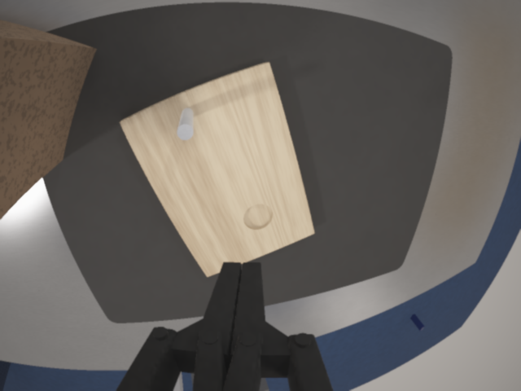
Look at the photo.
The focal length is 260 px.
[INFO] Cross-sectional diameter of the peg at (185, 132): 1 cm
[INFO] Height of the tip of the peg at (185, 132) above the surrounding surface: 7 cm
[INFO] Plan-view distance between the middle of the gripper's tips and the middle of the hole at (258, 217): 7 cm
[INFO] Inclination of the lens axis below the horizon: 59 deg
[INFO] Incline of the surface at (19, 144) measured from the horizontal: 90 deg
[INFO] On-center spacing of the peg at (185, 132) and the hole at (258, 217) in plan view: 12 cm
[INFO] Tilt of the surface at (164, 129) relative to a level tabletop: 0 deg
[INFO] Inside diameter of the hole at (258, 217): 3 cm
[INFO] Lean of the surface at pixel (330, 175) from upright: 90 deg
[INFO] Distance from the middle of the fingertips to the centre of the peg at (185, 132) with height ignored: 5 cm
